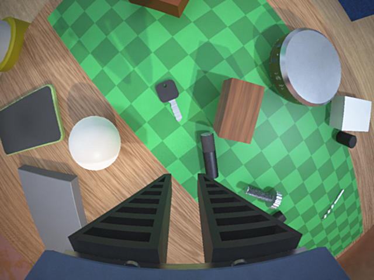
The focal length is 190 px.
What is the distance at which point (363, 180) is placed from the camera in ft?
0.716

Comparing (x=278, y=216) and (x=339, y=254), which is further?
(x=339, y=254)

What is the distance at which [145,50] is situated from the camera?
0.588ft

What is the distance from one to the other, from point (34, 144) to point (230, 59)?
0.278 meters

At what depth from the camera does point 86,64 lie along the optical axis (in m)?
0.183

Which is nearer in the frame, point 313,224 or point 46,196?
point 46,196

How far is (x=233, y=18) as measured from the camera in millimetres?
168

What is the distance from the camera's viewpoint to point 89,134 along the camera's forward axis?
153 millimetres

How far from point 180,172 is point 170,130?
0.167 feet

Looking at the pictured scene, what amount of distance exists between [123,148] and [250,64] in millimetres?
172

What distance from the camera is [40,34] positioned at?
6.73 inches

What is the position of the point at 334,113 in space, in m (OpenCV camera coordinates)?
(0.187, -0.033, 0.183)

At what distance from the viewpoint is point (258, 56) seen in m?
0.178

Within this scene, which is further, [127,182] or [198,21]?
[127,182]

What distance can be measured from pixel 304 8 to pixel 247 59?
117 millimetres

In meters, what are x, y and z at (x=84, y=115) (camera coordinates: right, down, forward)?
(-0.124, -0.030, 0.200)

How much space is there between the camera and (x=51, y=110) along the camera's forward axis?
190mm
